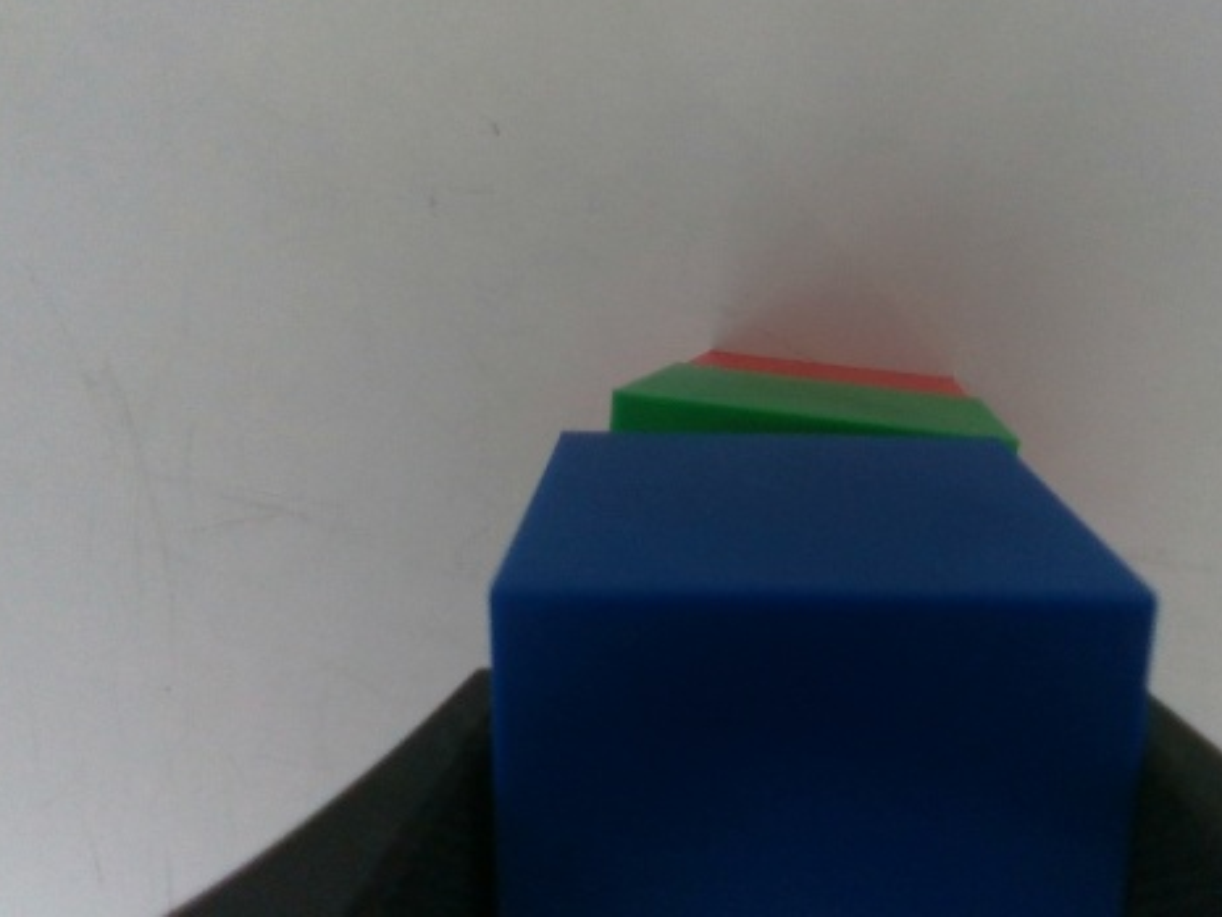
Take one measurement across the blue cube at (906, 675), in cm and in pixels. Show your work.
Real size ~ 5.4 cm
Endpoints: (495, 675), (1144, 675)
Size in pixels = 1144 - 495 = 649 px
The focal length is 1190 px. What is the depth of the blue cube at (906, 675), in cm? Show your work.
Distance = focal length * real size / size in pixels = 1190 * 5.4 / 649 = 9.9 cm
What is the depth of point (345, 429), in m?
0.25
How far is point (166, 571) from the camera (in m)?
0.26
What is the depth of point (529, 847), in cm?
10.1
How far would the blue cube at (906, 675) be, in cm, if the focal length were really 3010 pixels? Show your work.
Distance = focal length * real size / size in pixels = 3010 * 5.4 / 649 = 25.0 cm
